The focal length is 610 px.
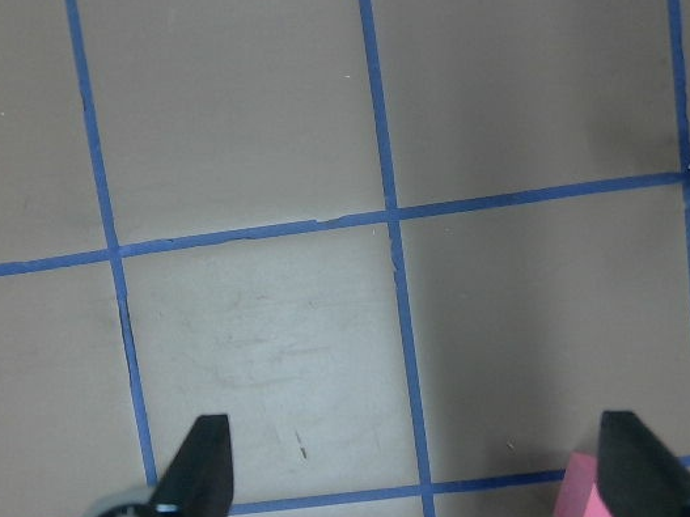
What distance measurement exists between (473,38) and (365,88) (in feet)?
0.308

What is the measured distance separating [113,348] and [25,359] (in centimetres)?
8.0

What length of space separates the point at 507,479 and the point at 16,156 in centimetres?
50.1

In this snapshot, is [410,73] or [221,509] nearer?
[221,509]

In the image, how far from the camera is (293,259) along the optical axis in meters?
0.518

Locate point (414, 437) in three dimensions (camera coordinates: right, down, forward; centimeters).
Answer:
(6.0, 15.4, 52.1)

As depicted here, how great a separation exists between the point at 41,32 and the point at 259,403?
360mm

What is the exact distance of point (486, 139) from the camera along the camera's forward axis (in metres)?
0.495

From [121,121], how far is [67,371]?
22.2 centimetres

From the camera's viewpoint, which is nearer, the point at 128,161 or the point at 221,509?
the point at 221,509

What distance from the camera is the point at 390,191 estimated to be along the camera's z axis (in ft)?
1.659

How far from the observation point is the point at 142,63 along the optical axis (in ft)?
1.692

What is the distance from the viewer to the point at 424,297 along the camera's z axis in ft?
1.674

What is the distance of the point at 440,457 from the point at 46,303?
14.41 inches

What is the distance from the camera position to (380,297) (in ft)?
1.685

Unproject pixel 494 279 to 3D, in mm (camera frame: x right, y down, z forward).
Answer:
(124, 17, 504)

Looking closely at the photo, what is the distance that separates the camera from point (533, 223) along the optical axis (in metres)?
0.497

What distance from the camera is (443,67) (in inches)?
19.43

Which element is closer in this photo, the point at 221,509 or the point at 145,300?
the point at 221,509

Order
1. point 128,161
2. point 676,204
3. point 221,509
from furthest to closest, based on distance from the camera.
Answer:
point 128,161 → point 676,204 → point 221,509

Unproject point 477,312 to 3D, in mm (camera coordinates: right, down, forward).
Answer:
(111, 45, 507)

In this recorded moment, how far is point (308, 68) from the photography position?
50.4cm

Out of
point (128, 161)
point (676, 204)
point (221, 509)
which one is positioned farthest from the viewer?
point (128, 161)
